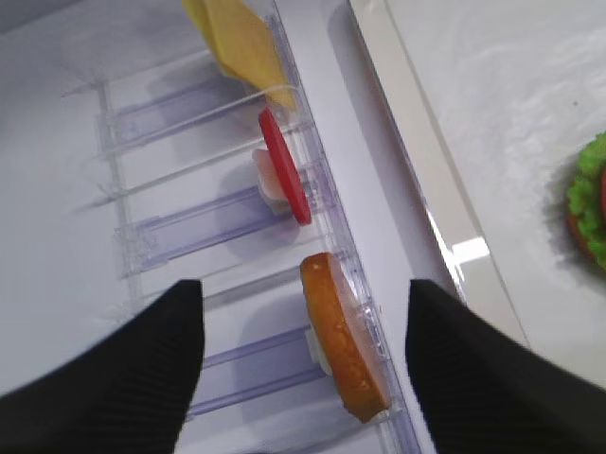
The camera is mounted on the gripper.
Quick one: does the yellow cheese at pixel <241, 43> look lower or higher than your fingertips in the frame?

higher

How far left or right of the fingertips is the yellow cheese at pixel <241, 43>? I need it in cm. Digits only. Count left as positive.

+4.3

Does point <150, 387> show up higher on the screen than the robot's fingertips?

no

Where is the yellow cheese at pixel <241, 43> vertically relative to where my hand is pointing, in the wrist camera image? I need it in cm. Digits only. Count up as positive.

+5.7

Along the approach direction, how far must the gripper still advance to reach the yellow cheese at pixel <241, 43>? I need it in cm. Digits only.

25.3

